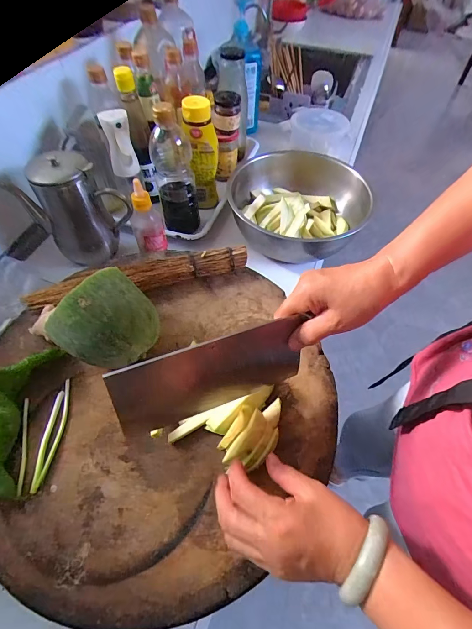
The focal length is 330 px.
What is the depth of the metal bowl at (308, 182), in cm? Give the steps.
Edge pixels: (228, 203), (372, 203)
Real size ~ 30.1 cm
Size in the image = 372 - 228 = 144 px
Depth = focal length * real size / size in the image = 330 * 30.1 / 144 = 69.0 cm
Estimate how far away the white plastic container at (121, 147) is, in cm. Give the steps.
Edge pixels: (109, 109), (128, 178)
Real size ~ 13.1 cm
Size in the image = sqrt((128 - 109)**2 + (178 - 109)**2) = 72 px
Depth = focal length * real size / size in the image = 330 * 13.1 / 72 = 60.0 cm
